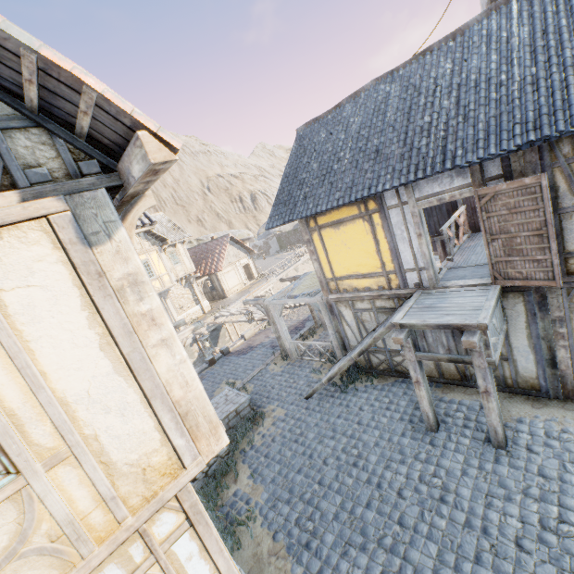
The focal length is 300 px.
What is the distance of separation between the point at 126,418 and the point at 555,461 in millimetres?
7666

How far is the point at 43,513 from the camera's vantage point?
7.86ft

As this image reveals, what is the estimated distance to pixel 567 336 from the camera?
6.33m

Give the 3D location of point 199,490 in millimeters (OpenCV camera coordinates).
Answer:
(-2410, 5614, 8246)

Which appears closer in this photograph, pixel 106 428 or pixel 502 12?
pixel 106 428

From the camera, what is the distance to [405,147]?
696 cm

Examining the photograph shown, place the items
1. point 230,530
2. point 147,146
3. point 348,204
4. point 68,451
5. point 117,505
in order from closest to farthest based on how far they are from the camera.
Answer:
1. point 147,146
2. point 68,451
3. point 117,505
4. point 230,530
5. point 348,204

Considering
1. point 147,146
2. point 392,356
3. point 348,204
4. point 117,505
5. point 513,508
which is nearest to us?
point 147,146

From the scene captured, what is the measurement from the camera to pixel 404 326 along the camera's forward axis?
260 inches

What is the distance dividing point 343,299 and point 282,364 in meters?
5.11

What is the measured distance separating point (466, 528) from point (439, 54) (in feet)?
35.1

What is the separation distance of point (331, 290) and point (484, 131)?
19.0 feet

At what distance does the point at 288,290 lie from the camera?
1288 centimetres

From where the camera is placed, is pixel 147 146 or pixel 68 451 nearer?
pixel 147 146

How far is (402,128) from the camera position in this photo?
7354 millimetres

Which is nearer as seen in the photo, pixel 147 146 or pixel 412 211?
pixel 147 146

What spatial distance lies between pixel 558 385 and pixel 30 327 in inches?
379

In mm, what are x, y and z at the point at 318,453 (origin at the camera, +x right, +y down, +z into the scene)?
(867, 4454, 7982)

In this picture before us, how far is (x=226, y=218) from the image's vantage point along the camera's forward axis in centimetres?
7663

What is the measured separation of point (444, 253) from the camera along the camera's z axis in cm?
1264

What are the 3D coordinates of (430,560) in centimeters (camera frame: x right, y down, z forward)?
(243, 463, 504)

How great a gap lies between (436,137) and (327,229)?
12.0ft

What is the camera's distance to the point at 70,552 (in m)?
2.50
